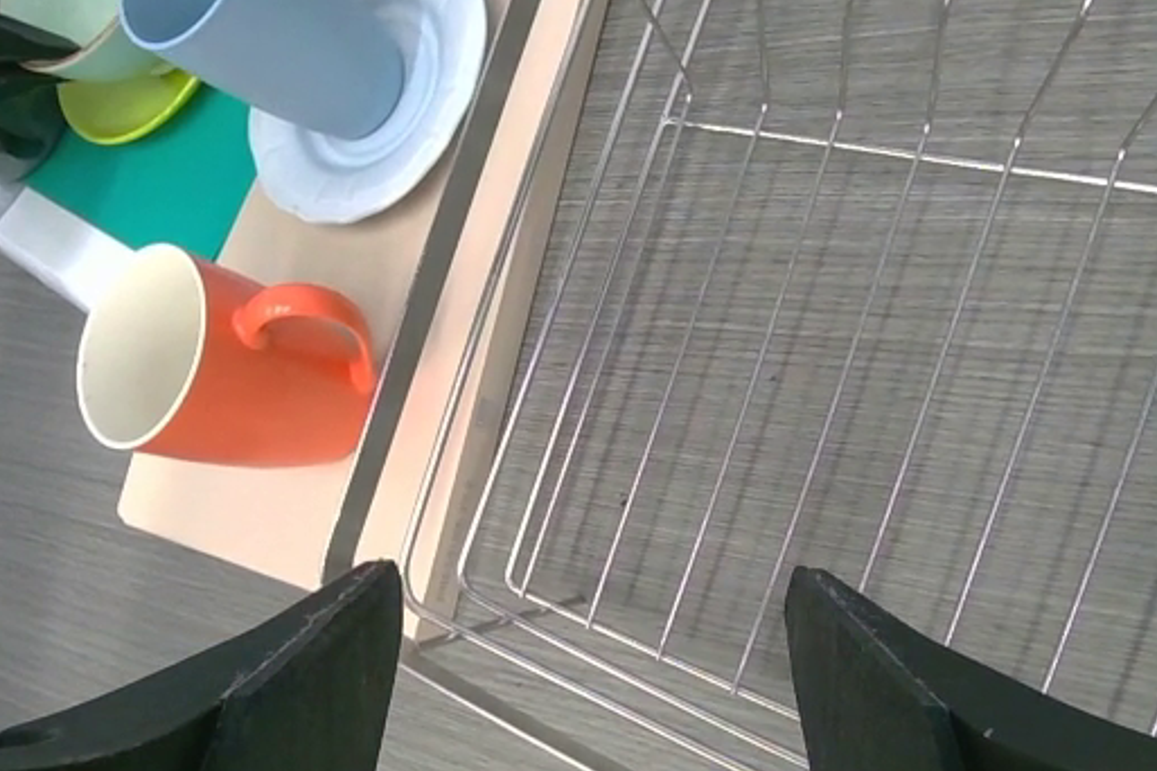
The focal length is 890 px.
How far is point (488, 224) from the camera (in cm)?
38.8
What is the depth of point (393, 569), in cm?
14.4
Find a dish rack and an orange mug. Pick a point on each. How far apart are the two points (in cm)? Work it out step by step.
Dish rack: at (934, 271), depth ≈ 31.5 cm
Orange mug: at (204, 366), depth ≈ 32.0 cm
Difference across the image ≈ 26.6 cm
Depth difference = 32.0 - 31.5 = 0.5 cm
Straight-line distance = sqrt(difference across the image^2 + depth difference^2) = sqrt(26.6^2 + 0.5^2) = 26.6 cm
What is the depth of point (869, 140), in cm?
33.2
